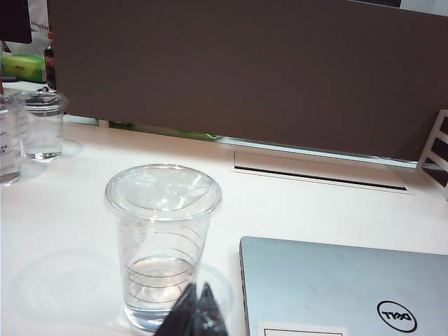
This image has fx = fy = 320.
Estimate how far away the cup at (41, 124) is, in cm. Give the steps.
Physical size ≈ 12.2 cm
Edges: (41, 92), (41, 161)
Apparent size = 161 - 92 = 69 px
Depth = focal length × physical size / apparent size = 320 × 12.2 / 69 = 56.6 cm
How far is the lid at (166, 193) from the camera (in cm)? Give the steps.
Physical size ≈ 9.1 cm
Edges: (106, 193), (220, 193)
Apparent size = 220 - 106 = 114 px
Depth = focal length × physical size / apparent size = 320 × 9.1 / 114 = 25.5 cm
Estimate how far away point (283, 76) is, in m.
0.691
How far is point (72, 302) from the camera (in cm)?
32.0
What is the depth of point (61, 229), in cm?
41.5
